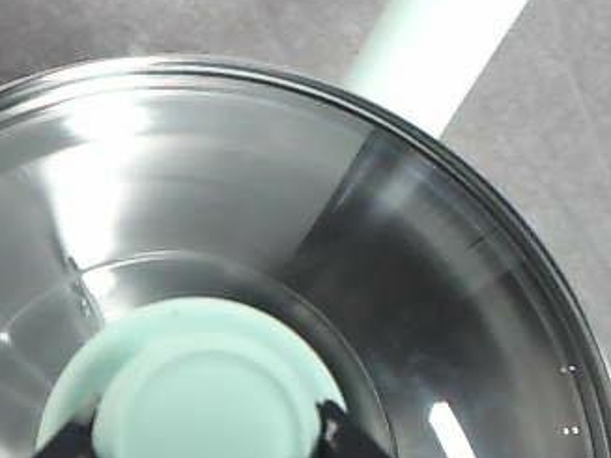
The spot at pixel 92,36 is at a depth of 0.33 metres.
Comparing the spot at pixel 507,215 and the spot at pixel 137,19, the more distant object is the spot at pixel 137,19.
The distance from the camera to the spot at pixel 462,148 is 0.34 metres.
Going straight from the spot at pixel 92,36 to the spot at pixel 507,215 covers 0.21 metres.
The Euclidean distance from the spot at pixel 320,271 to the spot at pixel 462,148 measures 0.16 metres.
